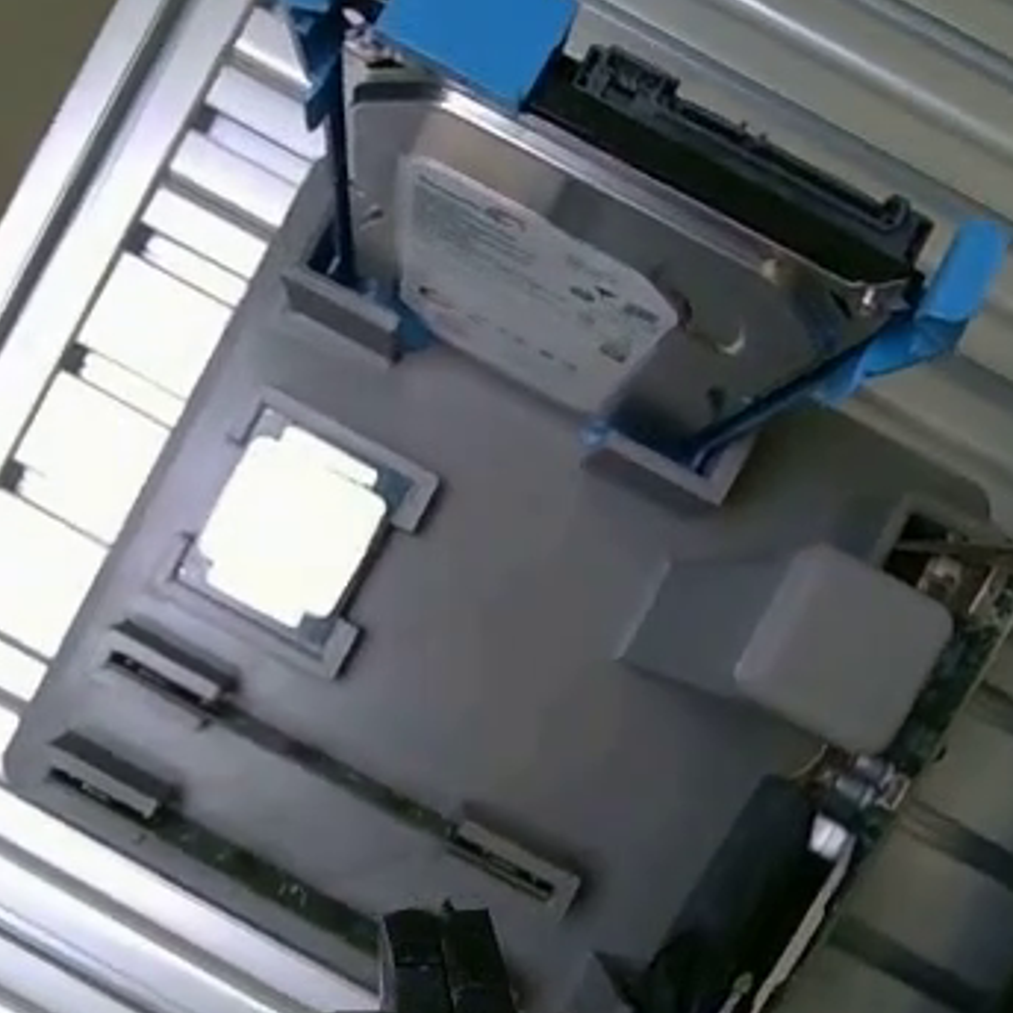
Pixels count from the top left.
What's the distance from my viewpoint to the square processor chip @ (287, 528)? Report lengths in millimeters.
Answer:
317 millimeters.
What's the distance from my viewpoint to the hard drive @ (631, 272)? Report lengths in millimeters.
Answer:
207 millimeters.
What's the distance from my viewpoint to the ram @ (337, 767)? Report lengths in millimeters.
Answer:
329 millimeters.
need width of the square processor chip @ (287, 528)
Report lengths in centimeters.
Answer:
That'd be about 4.3 centimeters.
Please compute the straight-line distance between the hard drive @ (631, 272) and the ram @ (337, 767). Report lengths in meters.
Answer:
Around 0.169 meters, point to point.
